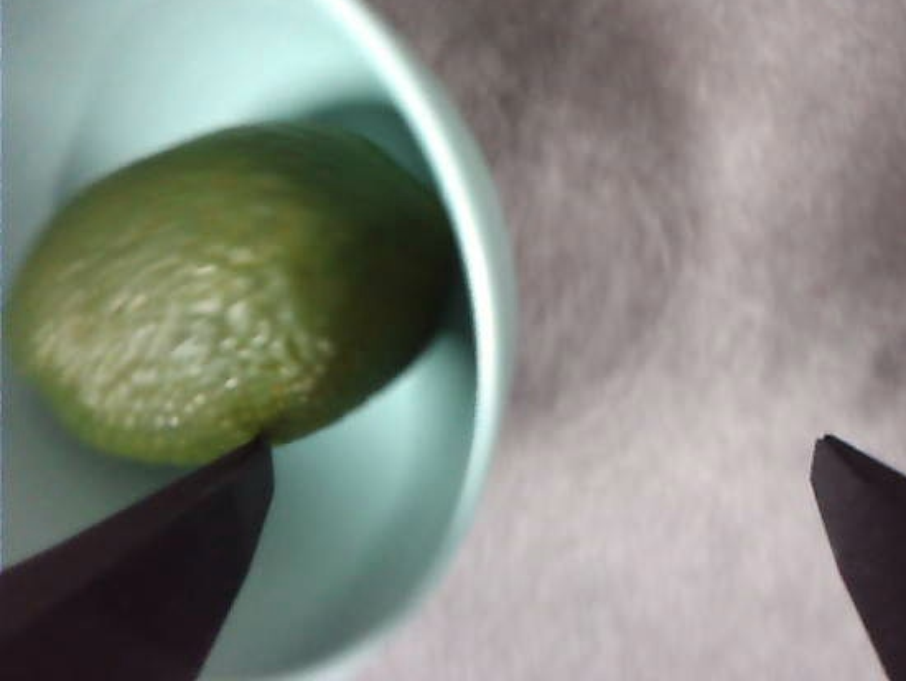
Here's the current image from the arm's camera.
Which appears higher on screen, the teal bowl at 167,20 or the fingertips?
The teal bowl at 167,20 is higher in the picture.
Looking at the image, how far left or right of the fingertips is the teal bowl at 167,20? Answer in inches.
Close to 2.5 inches to the left.
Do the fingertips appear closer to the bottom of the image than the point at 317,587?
No.
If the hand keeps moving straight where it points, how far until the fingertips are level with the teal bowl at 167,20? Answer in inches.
I'd say 1.2 inches.
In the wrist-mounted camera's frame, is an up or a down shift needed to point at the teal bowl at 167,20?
Up, in the image.
